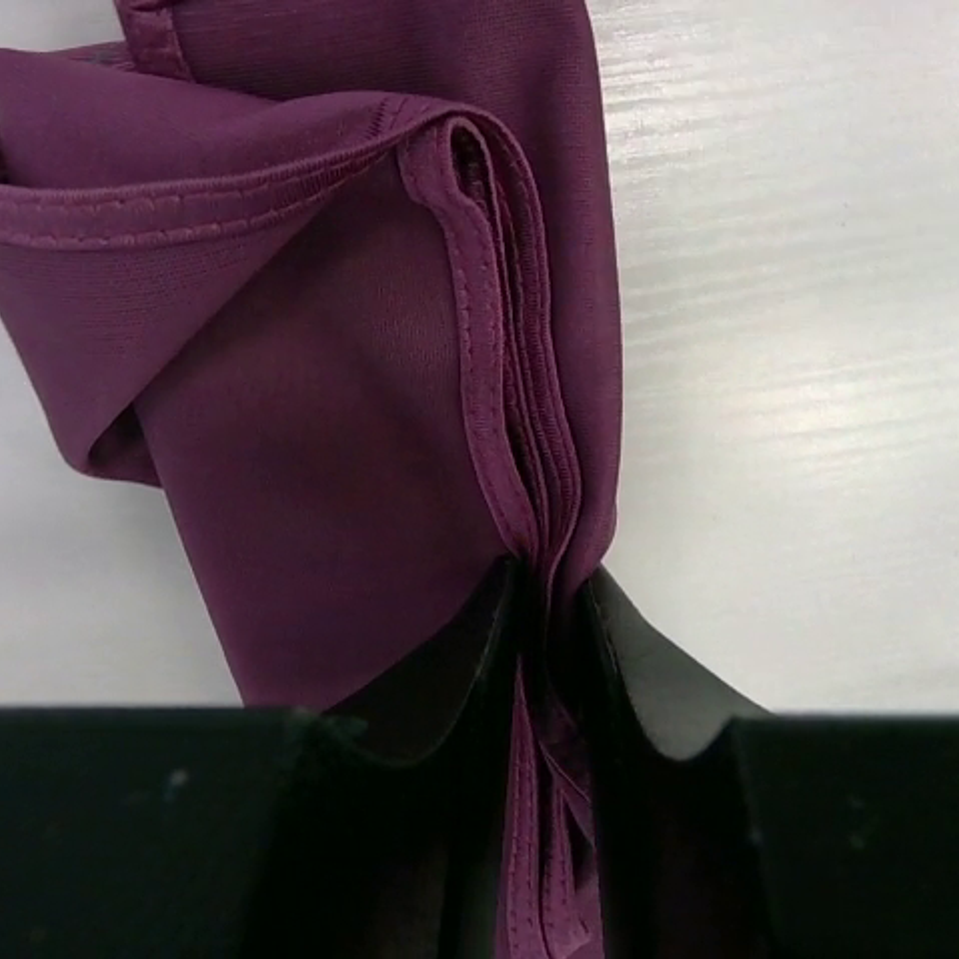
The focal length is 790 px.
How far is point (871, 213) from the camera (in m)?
0.154
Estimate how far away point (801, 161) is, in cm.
14.9
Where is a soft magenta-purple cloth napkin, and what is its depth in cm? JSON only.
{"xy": [291, 241], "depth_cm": 12.1}
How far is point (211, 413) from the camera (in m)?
0.134
